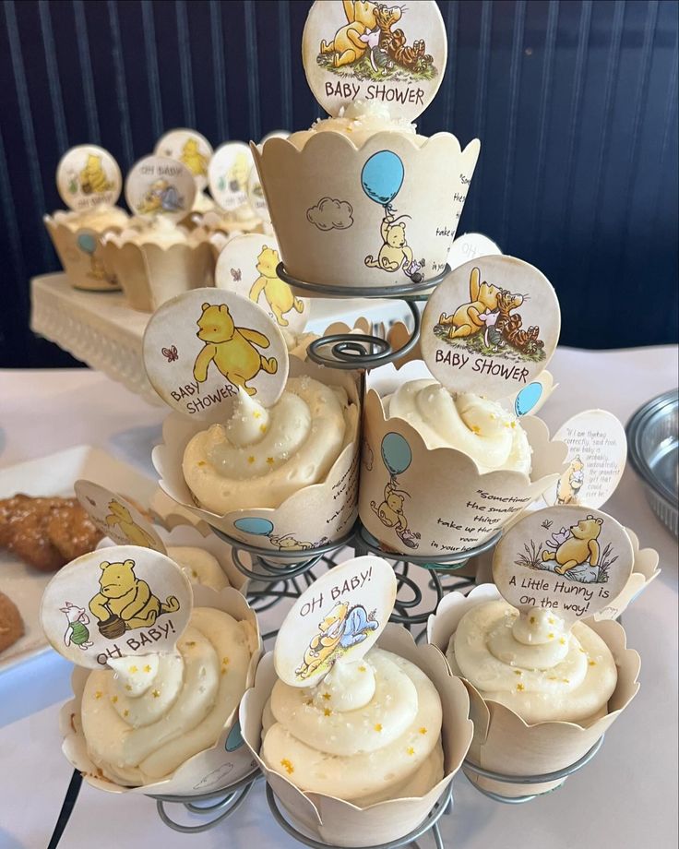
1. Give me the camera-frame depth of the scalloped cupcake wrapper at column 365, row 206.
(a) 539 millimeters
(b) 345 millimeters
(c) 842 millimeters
b
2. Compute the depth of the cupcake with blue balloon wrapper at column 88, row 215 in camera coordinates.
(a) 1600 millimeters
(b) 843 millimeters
b
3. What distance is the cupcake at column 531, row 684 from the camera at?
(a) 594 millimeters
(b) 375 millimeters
b
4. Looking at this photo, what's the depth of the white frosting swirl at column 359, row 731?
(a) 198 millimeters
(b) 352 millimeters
b
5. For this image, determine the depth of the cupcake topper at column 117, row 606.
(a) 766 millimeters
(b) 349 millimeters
b
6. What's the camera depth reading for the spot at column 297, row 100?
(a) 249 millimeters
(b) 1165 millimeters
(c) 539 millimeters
b
